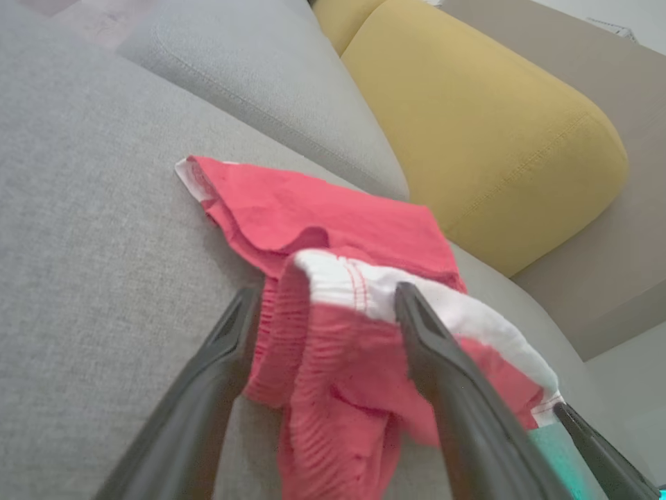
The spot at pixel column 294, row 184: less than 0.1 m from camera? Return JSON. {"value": false}
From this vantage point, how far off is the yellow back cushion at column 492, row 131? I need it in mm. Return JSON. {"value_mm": 681}
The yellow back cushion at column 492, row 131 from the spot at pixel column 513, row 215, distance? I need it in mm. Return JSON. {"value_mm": 171}
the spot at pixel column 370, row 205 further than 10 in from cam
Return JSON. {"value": false}
